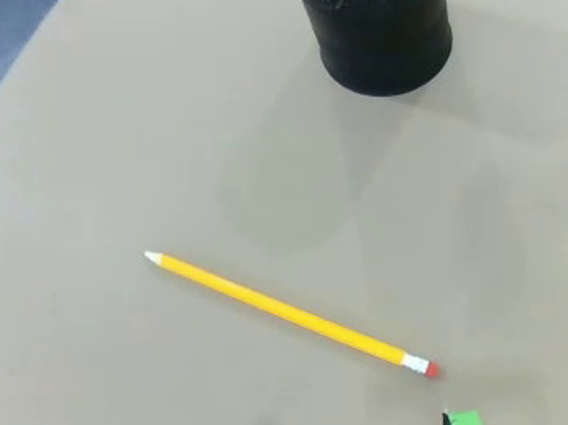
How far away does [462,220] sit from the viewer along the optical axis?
0.31 meters

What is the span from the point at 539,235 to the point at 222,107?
0.687 feet

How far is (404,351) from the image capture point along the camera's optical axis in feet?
0.96

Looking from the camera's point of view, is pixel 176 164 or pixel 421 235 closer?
pixel 421 235

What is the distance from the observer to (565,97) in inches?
12.56

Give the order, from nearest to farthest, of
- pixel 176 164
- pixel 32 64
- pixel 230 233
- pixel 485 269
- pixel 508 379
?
pixel 508 379, pixel 485 269, pixel 230 233, pixel 176 164, pixel 32 64

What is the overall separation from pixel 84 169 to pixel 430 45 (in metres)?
0.24

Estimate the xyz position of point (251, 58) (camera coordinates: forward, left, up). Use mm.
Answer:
(389, 21, 103)

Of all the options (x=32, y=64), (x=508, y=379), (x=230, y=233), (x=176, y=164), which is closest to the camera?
(x=508, y=379)

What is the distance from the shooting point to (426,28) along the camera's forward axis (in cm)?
30.5

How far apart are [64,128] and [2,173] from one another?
62mm

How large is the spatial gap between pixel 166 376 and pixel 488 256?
19.2 cm

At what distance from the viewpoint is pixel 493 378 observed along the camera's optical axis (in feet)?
0.92

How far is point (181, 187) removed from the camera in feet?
1.21

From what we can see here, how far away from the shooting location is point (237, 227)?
350mm

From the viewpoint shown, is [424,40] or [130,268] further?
[130,268]

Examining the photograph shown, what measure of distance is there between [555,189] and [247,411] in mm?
208

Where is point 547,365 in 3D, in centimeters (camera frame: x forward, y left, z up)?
(27.4, -13.4, -7.4)

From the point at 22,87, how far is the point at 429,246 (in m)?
0.34

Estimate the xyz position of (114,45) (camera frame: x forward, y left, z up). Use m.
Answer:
(0.432, 0.128, 0.130)

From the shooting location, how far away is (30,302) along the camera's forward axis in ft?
1.23

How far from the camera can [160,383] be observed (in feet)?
1.08
